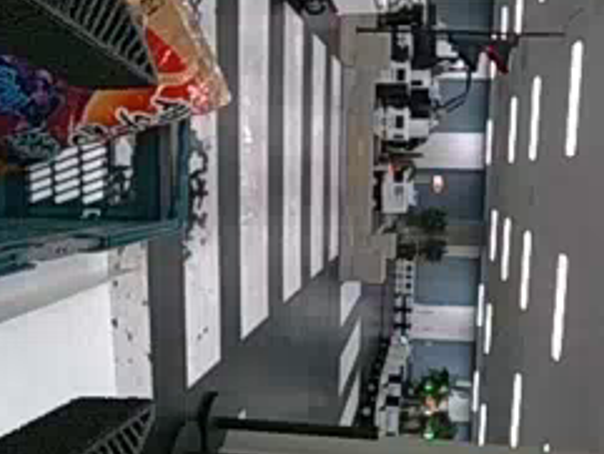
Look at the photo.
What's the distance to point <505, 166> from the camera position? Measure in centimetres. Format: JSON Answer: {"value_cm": 1077.0}
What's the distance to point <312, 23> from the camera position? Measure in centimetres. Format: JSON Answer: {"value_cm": 482.6}
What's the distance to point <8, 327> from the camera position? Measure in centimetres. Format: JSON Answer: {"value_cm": 50.9}
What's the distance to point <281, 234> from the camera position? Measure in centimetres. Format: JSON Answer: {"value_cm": 409.8}
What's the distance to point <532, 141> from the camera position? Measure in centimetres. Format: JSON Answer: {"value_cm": 803.5}
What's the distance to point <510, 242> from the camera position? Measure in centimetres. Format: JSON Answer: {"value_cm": 969.0}
